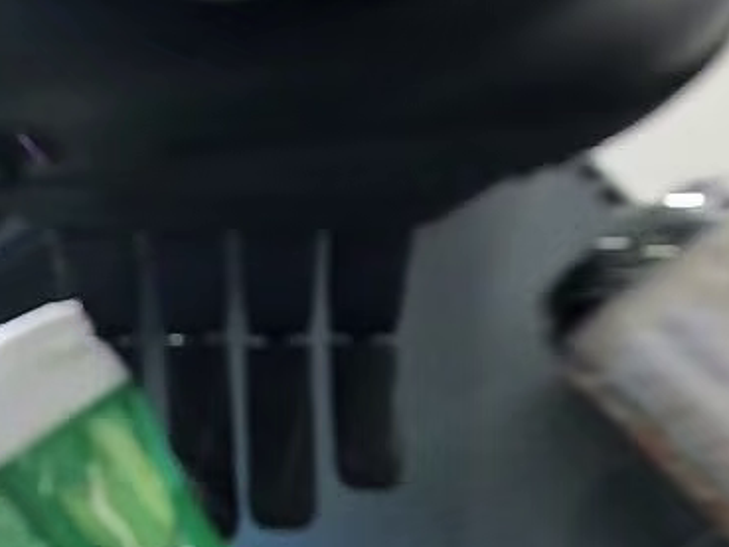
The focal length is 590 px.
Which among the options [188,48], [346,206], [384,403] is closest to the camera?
[188,48]

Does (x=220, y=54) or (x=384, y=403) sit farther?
(x=384, y=403)

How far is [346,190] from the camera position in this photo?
0.063 m

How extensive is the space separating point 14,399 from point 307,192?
0.118ft

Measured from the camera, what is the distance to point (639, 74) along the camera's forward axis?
0.058 m

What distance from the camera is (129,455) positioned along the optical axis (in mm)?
57

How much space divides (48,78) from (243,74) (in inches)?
0.61

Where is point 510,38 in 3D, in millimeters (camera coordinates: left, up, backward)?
(-11, 18, -52)

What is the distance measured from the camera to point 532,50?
0.053 metres

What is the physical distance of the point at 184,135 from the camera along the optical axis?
0.052 metres

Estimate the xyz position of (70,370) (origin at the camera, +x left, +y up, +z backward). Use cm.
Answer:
(3.1, -1.0, -5.7)

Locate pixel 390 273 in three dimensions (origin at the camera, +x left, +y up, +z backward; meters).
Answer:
(-0.006, 0.000, -0.154)

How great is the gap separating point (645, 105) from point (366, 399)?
111mm

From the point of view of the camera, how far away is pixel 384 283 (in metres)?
0.157

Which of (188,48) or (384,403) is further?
(384,403)

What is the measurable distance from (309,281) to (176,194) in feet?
0.326

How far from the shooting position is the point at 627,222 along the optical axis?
0.176 metres

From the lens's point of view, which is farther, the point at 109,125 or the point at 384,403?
the point at 384,403

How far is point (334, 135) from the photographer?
5.5cm

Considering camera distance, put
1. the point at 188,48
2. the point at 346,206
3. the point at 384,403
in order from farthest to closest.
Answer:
the point at 384,403 > the point at 346,206 > the point at 188,48

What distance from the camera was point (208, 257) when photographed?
0.155 m
